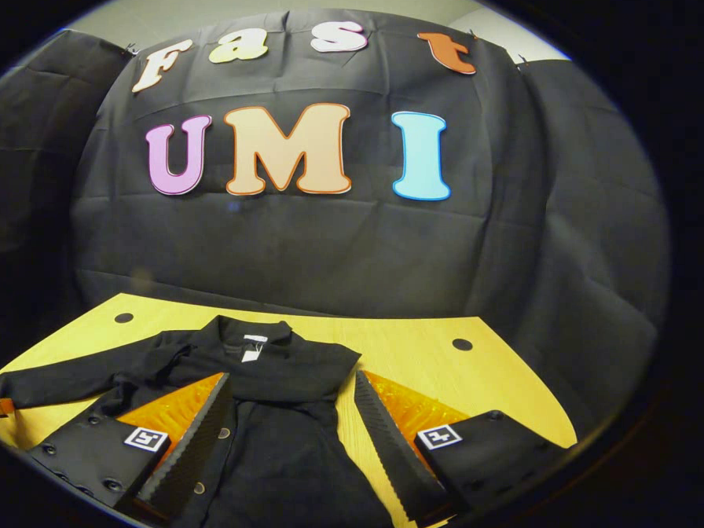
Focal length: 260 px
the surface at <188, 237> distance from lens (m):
0.670
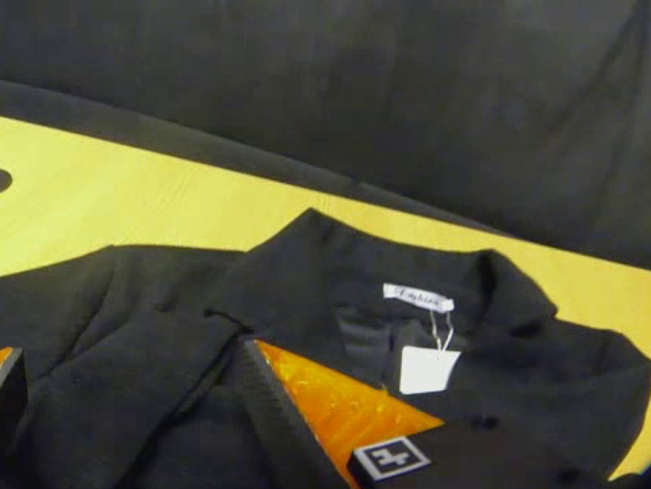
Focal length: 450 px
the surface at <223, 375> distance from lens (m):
0.175
